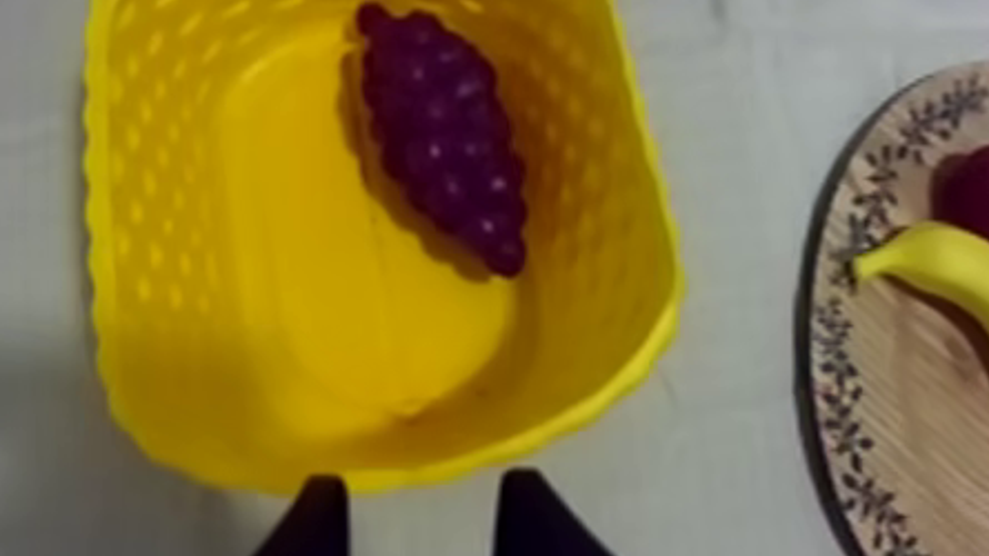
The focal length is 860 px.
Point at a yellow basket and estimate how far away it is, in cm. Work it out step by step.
Pixel: (147, 232)
Edges: (84, 203), (662, 177)
Apparent span = sqrt((662 - 84)**2 + (203 - 177)**2) = 579 px
Actual span ~ 19.8 cm
Depth = focal length * actual span / apparent span = 860 * 19.8 / 579 = 29.4 cm
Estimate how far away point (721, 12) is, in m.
0.40
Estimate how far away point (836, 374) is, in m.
0.36
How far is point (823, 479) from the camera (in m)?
0.36
